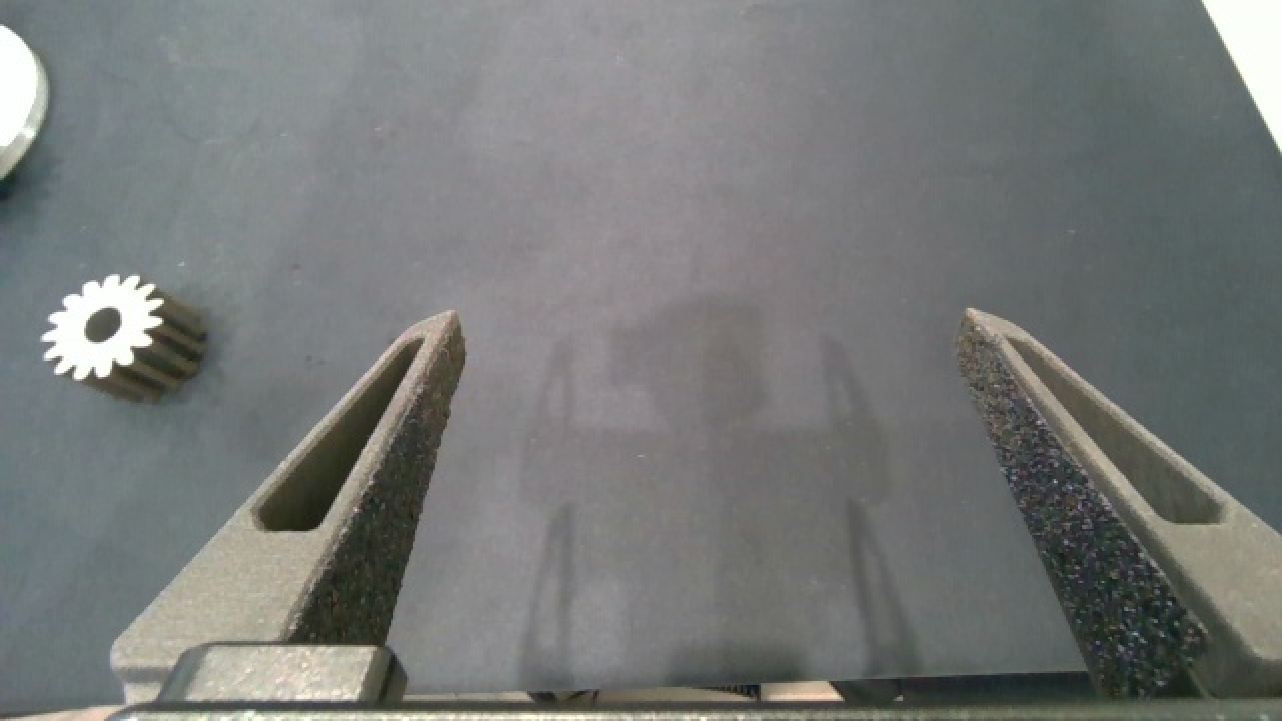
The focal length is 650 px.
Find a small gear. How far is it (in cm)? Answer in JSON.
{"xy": [127, 337], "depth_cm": 23.4}
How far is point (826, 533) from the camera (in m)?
0.221
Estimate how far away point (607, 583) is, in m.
0.218
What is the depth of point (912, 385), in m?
0.241
